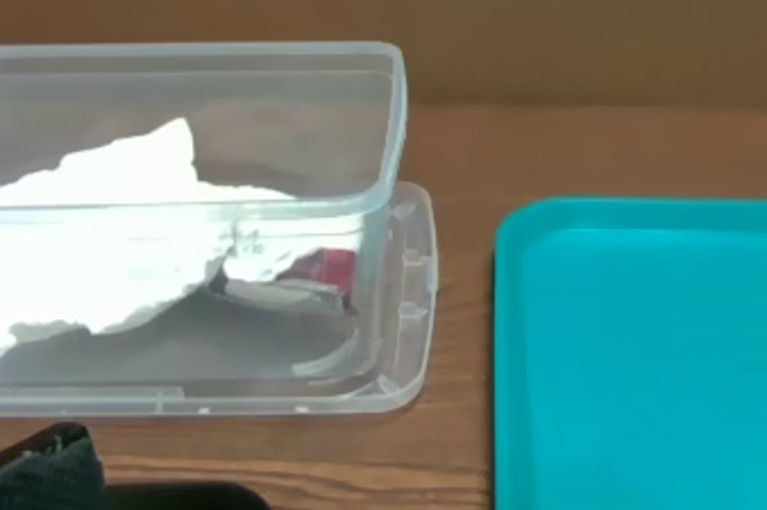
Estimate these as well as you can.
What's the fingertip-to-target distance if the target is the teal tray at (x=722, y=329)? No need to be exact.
30 cm
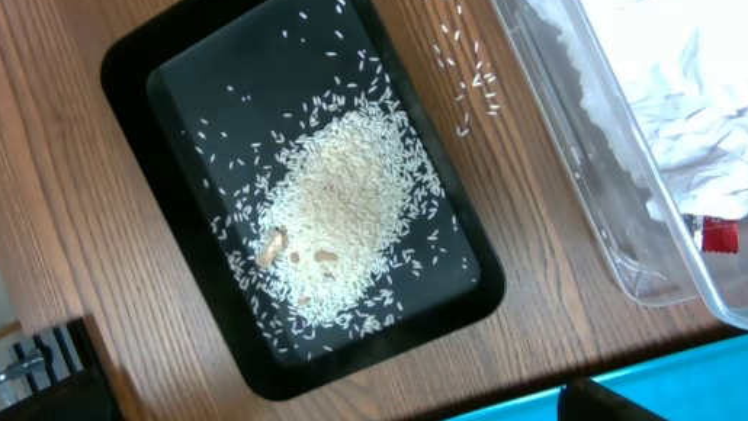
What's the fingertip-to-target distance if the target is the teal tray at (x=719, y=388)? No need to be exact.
34 cm
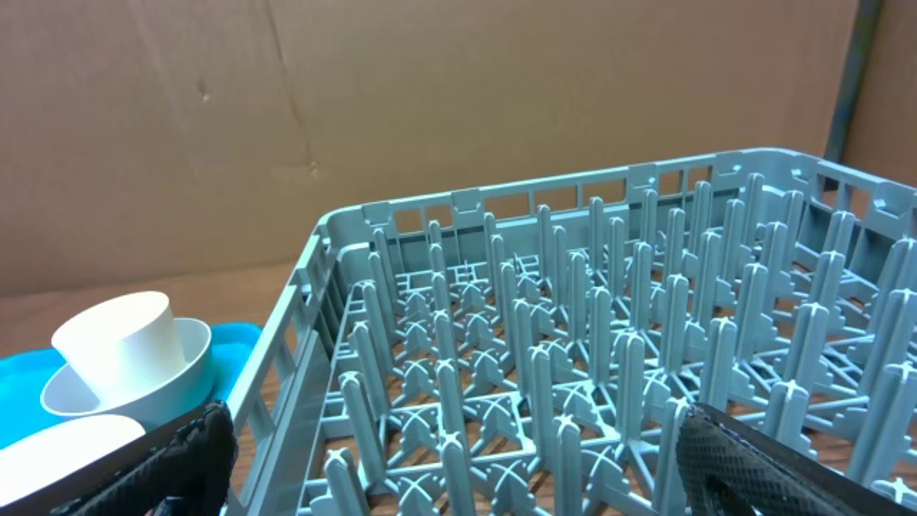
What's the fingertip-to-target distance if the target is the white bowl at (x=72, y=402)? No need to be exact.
40 cm
